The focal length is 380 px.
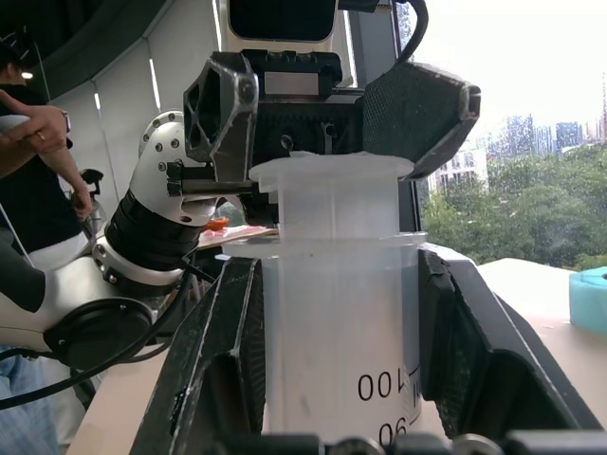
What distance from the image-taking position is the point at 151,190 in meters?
0.233

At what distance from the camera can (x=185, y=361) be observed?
2.43 inches

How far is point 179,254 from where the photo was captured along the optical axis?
10.35 inches

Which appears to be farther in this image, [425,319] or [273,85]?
[273,85]

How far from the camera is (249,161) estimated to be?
0.103 metres

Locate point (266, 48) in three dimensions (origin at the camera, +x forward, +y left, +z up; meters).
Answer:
(0.135, 0.012, 0.065)

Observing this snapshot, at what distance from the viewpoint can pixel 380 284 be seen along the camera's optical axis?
0.267 ft

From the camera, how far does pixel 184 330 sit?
69 millimetres

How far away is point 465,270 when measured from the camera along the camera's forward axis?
0.254 ft

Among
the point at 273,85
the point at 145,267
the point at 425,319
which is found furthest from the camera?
the point at 145,267

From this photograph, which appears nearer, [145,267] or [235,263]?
[235,263]

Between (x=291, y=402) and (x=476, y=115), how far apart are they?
7.5cm

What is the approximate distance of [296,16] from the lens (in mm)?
132

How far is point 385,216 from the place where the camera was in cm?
8.5

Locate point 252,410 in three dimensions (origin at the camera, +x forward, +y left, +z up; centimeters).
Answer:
(7.3, 0.9, -3.6)

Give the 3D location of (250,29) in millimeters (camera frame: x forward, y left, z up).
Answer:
(132, 17, 70)

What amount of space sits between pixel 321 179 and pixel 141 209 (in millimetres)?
190

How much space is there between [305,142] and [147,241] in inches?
6.48

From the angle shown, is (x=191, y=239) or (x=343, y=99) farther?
(x=191, y=239)

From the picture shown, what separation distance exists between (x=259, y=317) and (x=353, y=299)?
2.1cm

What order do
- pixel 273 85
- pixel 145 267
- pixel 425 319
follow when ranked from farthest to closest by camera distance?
pixel 145 267 → pixel 273 85 → pixel 425 319
